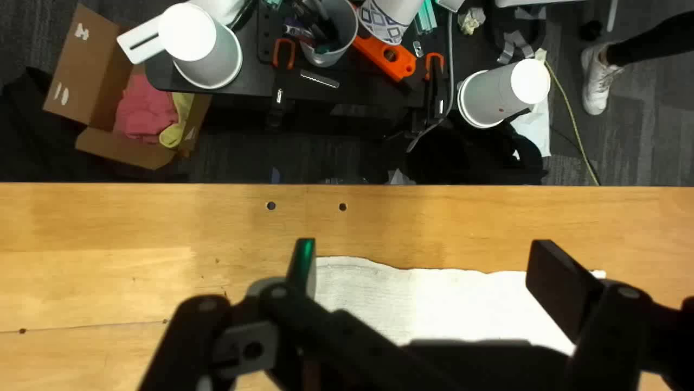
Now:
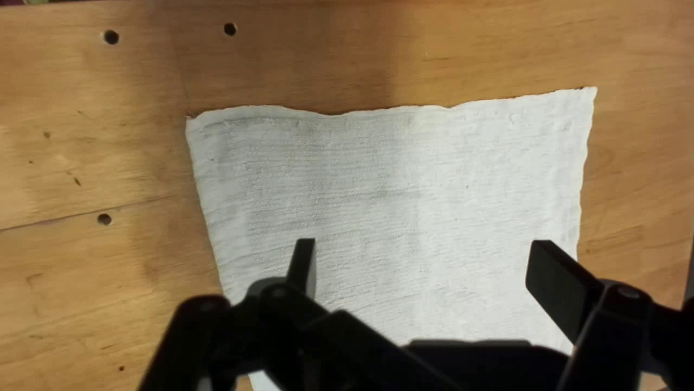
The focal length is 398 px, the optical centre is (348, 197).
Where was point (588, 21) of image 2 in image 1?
[594, 222]
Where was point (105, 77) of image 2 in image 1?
[261, 229]
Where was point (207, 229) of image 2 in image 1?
hidden
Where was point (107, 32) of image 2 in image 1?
[270, 203]
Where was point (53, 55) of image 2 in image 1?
[236, 213]
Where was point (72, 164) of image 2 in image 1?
[226, 282]
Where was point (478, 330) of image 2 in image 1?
out of view
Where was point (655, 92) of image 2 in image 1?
[657, 280]
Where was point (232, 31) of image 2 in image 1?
[344, 208]
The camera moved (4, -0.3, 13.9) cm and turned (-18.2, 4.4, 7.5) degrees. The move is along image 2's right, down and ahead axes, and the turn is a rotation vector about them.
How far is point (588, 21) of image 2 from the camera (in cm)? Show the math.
Match in image 1: (594, 222)
Lens distortion: small
Without the rotation = (594, 222) rotated by (18.2, -4.4, -7.5) degrees = (556, 64)
Disparity in y = 64 - 21 = 43 px
Pixels from centre = 64 - 197 = -133 px
Depth = (focal length * move down - pixels from centre * move ahead) / disparity = (398 * (-0.3) - (-133) * 13.9) / 43 = (-119.4 - (-1848.7)) / 43 = 1729.3 / 43 = 40.2 cm
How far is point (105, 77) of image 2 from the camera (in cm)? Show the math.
Match in image 1: (261, 229)
Lens distortion: small
Without the rotation = (261, 229) rotated by (18.2, -4.4, -7.5) degrees = (223, 114)
Disparity in x = 223 - 105 = 118 px
Pixels from centre = 223 - 348 = -125 px
Depth = (focal length * move right - pixels from centre * move ahead) / disparity = (398 * 4 - (-125) * 13.9) / 118 = (1592 - (-1737.5)) / 118 = 3329.5 / 118 = 28.2 cm
